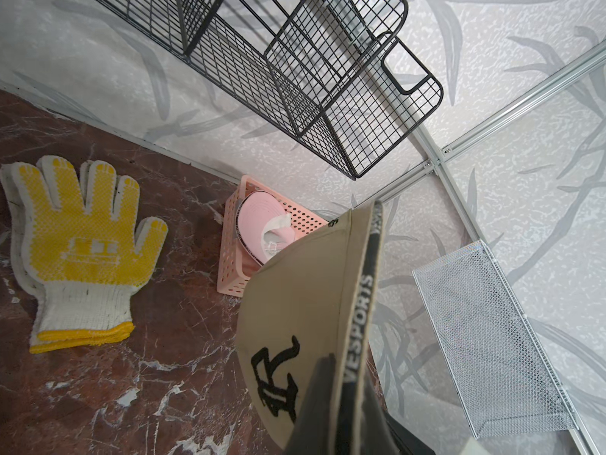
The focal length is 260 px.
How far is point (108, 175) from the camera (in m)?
0.370
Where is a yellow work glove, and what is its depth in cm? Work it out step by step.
Position in the image: (82, 259)
Edges: (80, 178), (102, 343)
Size in the image = √((102 − 80)² + (343 − 178)²) = 166 px
True size ≈ 20.7 cm
Distance from the camera = focal length × true size ÷ size in the image = 260 × 20.7 ÷ 166 = 32.4 cm
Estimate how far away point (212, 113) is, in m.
0.480
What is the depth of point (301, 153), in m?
0.633
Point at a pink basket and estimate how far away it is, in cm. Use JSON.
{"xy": [236, 267], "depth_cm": 39.3}
